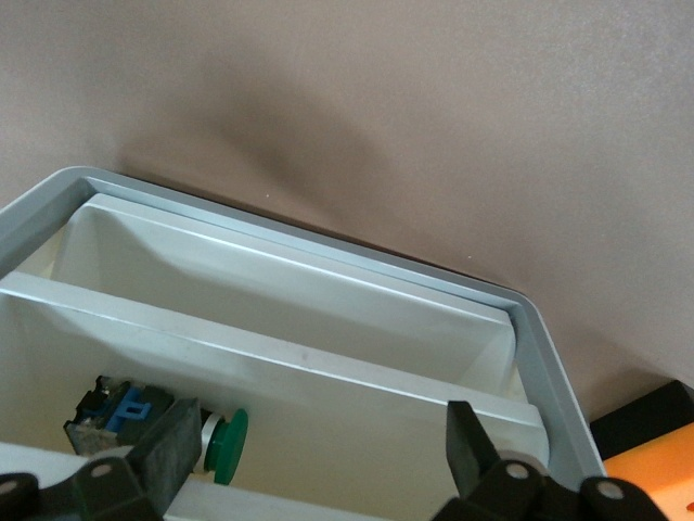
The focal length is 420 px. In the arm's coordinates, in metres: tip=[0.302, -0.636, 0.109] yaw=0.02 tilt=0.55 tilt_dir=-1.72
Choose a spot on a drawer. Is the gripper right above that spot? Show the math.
Drawer: pixel (325, 245)
Where the gripper would land: (333, 366)
Error right in the picture ≈ -0.013 m
Error up in the picture ≈ 0.014 m
Picture right, in the arm's axes = (cos(yaw), sin(yaw)) = (cos(0.02), sin(0.02)) = (1.000, 0.020)
Picture up, in the arm's axes = (-sin(yaw), cos(yaw)) = (-0.020, 1.000)
Move = error right · picture right + error up · picture up = -0.013 · (1.000, 0.020) + 0.014 · (-0.020, 1.000) = (-0.013, 0.014) m
New position = tip + move = (0.302, -0.636) + (-0.013, 0.014) = (0.289, -0.622) m
Distance to move = √((-0.013)² + 0.014²) = 0.019 m
Lined up (within 0.02 m)? 0.019 < 0.02, so yes
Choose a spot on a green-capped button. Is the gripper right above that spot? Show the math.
Green-capped button: pixel (223, 445)
Where the gripper would land: (333, 366)
Error right in the picture ≈ -0.051 m
Error up in the picture ≈ -0.038 m
Picture right, in the arm's axes = (cos(yaw), sin(yaw)) = (cos(0.02), sin(0.02)) = (1.000, 0.020)
Picture up, in the arm's axes = (-sin(yaw), cos(yaw)) = (-0.020, 1.000)
Move = error right · picture right + error up · picture up = -0.051 · (1.000, 0.020) + (-0.038) · (-0.020, 1.000) = (-0.050, -0.039) m
New position = tip + move = (0.302, -0.636) + (-0.050, -0.039) = (0.252, -0.675) m
Distance to move = √((-0.050)² + (-0.039)²) = 0.063 m
Lined up (within 0.02 m)? 0.063 ≥ 0.02, so no
